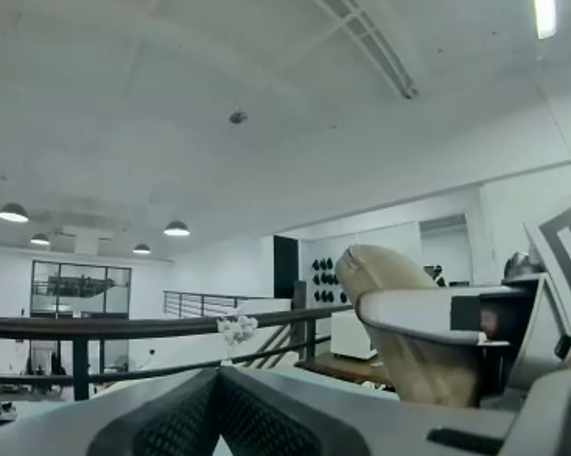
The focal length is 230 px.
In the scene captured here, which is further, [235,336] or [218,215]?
[218,215]

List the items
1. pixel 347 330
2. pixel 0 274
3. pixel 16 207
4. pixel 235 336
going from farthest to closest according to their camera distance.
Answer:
pixel 0 274 > pixel 16 207 > pixel 347 330 > pixel 235 336

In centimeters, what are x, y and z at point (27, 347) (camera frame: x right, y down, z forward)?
(-688.9, 335.9, 341.0)

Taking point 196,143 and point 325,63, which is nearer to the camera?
point 325,63

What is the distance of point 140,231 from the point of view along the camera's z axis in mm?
5636

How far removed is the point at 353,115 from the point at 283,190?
4.920ft

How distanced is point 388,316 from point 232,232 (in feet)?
14.235

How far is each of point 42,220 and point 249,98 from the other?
5924 mm

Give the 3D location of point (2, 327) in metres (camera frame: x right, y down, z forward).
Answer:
(-0.889, 0.322, 0.359)

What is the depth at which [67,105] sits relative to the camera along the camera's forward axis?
1989 mm

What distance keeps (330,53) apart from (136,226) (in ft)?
18.872

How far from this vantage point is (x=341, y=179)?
10.813 feet

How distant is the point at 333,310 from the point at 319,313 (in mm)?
163

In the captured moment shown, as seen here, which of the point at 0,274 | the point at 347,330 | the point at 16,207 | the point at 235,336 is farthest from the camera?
the point at 0,274

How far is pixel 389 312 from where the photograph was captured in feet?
0.494

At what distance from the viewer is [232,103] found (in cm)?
284.8

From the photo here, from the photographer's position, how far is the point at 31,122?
188.8 cm

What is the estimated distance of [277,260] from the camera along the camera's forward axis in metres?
4.826

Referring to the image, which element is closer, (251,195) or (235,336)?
(235,336)

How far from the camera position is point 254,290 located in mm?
4754

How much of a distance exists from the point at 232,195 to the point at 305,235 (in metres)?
1.876

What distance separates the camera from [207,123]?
10.077ft

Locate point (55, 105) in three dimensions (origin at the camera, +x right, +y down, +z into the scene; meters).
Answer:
(-2.766, -1.714, 1.892)
